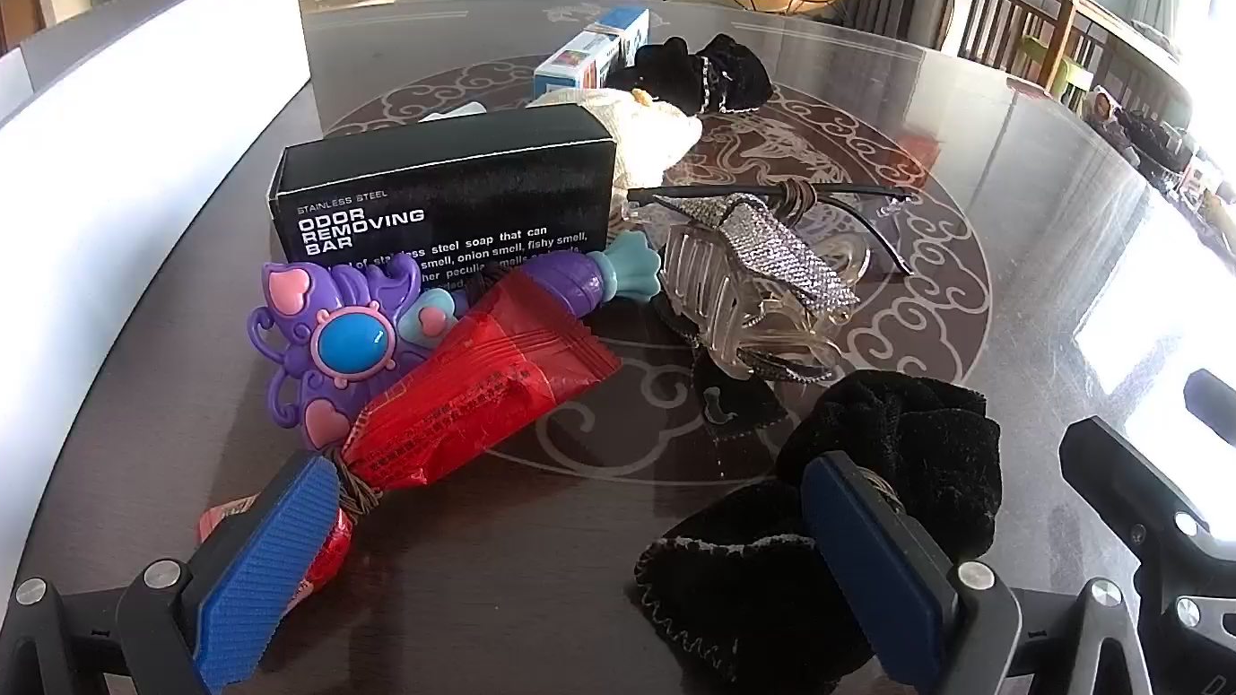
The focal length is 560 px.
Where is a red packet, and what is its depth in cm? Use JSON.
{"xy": [483, 395], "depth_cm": 14.7}
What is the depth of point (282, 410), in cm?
16.9
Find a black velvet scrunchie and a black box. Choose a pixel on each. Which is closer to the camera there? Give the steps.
Black velvet scrunchie: at (904, 439), depth ~ 13.0 cm
Black box: at (447, 188), depth ~ 18.1 cm
Depths: 13.0 < 18.1
Answer: black velvet scrunchie
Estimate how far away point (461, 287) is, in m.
0.202
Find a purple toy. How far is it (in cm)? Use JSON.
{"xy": [330, 341], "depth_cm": 15.9}
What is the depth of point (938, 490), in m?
0.115
